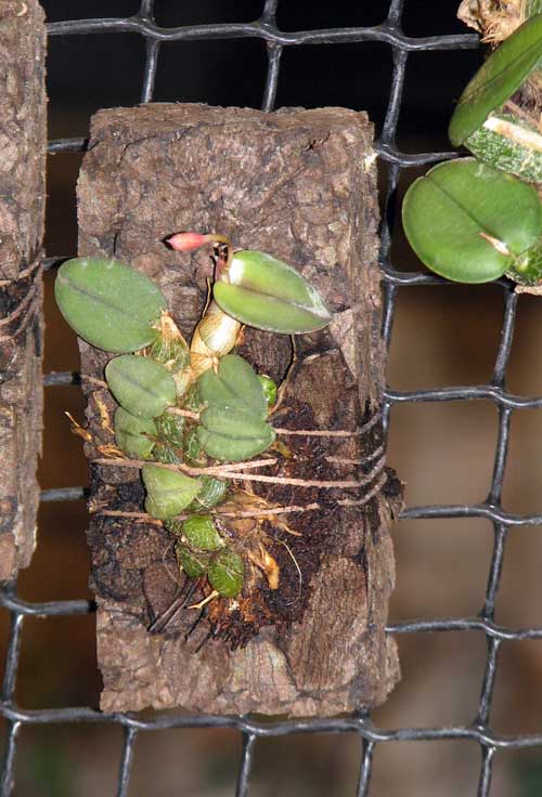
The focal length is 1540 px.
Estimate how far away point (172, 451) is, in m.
0.339
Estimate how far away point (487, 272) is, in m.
0.332
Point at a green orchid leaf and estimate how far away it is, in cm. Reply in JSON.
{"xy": [270, 295], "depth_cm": 32.8}
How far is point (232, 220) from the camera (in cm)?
33.7
